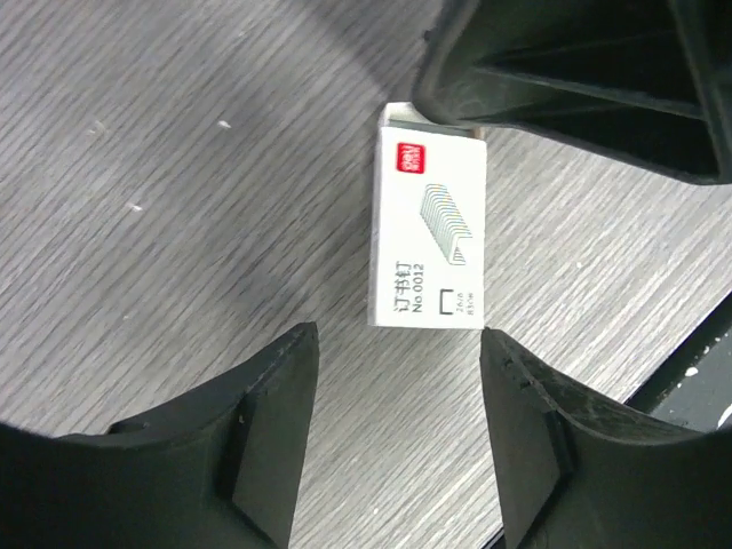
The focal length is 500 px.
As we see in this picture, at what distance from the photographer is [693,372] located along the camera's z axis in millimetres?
187

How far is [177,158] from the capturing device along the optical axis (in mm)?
145

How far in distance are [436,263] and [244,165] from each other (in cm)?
6.3

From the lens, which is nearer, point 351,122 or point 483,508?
point 351,122

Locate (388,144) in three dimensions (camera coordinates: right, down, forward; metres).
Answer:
(0.006, -0.036, 0.137)

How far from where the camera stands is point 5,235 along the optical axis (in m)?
0.143

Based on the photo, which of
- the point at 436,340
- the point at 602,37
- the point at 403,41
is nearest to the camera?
the point at 602,37

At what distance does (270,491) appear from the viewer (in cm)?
10.1

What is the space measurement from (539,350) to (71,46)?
17.0cm

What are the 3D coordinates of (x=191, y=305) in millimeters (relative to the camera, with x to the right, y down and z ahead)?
(-52, 10, 154)

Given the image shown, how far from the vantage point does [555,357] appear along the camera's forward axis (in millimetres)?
177

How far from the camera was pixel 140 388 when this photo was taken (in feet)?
0.517

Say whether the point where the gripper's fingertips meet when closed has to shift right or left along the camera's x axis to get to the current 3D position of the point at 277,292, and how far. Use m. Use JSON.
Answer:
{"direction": "left", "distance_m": 0.036}

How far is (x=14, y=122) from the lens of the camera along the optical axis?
0.137 metres

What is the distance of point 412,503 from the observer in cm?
18.1

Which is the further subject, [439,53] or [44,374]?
[44,374]

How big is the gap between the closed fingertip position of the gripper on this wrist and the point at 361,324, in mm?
17

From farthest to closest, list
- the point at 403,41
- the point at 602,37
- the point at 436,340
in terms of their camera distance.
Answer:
the point at 436,340 > the point at 403,41 > the point at 602,37

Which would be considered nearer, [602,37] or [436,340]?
[602,37]

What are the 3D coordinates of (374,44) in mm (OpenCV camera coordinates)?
(3, -68, 145)

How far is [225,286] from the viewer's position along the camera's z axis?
154 mm

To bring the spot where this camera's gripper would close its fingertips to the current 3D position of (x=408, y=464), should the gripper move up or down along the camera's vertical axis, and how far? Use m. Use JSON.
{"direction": "down", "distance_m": 0.050}

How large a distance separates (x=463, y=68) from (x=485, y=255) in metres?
0.075

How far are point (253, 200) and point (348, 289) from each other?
0.040 m

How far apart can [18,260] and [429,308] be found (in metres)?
0.115

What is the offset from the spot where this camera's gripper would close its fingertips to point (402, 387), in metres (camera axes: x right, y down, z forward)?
(0.004, 0.020, 0.021)

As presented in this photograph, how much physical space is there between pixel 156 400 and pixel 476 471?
11.5 centimetres
